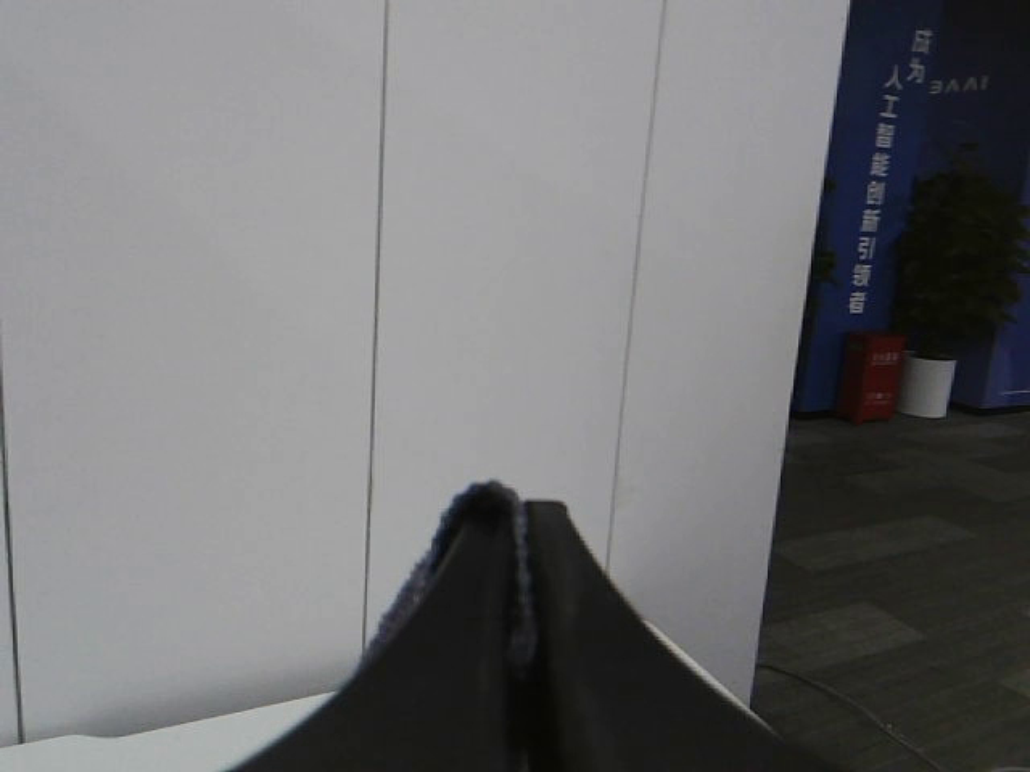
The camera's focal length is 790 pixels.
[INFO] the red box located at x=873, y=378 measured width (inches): 14.3
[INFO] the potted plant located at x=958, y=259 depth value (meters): 4.929
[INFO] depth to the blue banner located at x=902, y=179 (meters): 4.902
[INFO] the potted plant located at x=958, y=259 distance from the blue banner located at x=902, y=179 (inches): 23.9
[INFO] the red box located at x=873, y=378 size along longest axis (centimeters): 56.3
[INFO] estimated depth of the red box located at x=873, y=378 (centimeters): 483.2
